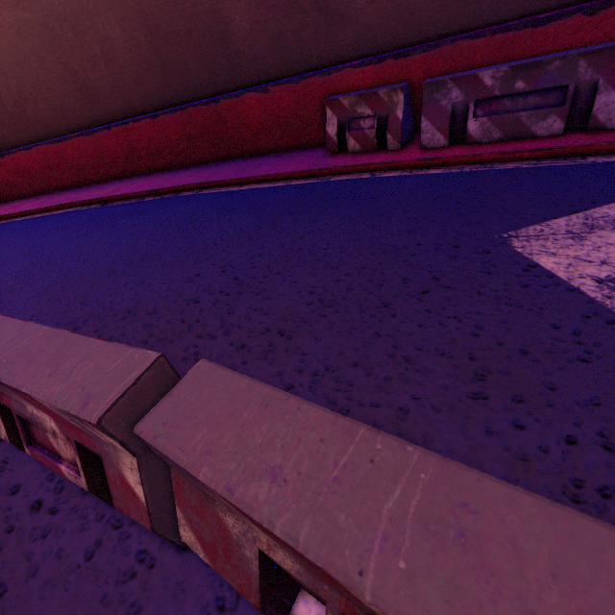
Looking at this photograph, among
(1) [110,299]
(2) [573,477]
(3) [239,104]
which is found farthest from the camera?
(3) [239,104]

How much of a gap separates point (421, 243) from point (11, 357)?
3.10 metres

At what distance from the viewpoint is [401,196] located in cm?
404

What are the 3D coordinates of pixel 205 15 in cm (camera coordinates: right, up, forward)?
(-212, 604, 637)

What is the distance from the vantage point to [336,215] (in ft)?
13.1

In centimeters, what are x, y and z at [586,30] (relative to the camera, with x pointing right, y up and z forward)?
(382, 379, 420)

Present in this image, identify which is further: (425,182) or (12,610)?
(425,182)

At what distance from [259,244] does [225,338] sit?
5.38 feet

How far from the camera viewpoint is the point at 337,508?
0.66m

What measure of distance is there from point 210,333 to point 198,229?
263cm

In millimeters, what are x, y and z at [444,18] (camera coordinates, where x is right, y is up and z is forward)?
(2284, 4816, 5129)

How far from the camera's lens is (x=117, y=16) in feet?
22.3

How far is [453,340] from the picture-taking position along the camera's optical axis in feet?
6.72

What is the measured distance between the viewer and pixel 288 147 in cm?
695

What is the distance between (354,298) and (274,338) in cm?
76

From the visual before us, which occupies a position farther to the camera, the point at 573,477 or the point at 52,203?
the point at 52,203

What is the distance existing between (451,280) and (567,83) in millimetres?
3624

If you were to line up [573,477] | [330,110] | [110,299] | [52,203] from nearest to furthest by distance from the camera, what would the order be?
[573,477], [110,299], [330,110], [52,203]

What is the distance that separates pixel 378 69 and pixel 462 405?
6129mm

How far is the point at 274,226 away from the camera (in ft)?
13.7

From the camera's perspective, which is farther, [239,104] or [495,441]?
[239,104]

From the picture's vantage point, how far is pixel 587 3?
4.21 metres

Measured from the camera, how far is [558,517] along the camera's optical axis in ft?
1.89
